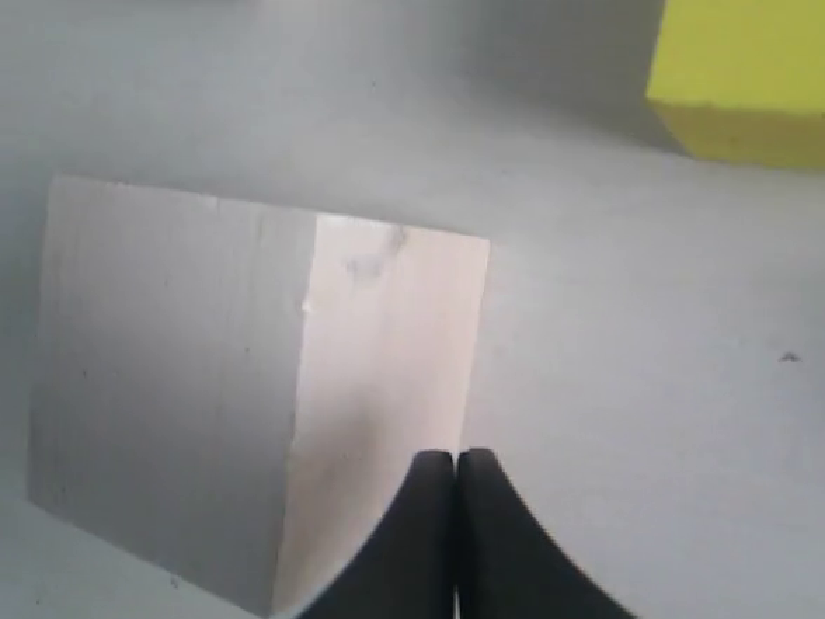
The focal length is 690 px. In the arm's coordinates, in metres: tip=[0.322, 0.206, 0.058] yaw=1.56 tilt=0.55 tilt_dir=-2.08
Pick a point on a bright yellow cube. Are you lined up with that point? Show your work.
Bright yellow cube: at (786, 84)
Going straight down, the gripper lands at: (574, 414)
Error right in the image ≈ 0.046 m
Error up in the image ≈ 0.070 m
Image right, in the arm's axes = (cos(yaw), sin(yaw)) = (cos(1.56), sin(1.56)) = (0.011, 1.000)
Image up, in the arm's axes = (-sin(yaw), cos(yaw)) = (-1.000, 0.011)
Move = error right × image right + error up × image up = 0.046 × (0.011, 1.000) + 0.070 × (-1.000, 0.011) = (-0.069, 0.047) m
New position = tip + move = (0.322, 0.206) + (-0.069, 0.047) = (0.253, 0.253) m
Length of the move = √((-0.069)² + 0.047²) = 0.083 m
Lined up (within 0.02 m)? 0.083 ≥ 0.02, so no
